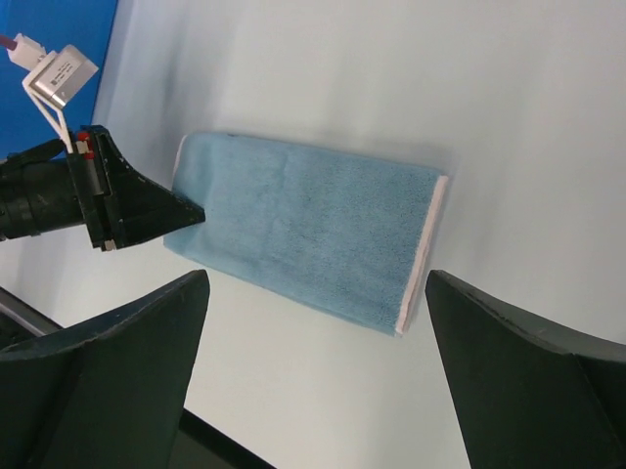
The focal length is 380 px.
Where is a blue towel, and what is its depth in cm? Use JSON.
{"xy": [327, 229], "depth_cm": 33.0}
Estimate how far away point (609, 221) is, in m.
0.255
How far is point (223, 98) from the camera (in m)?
0.385
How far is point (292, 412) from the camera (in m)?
0.352
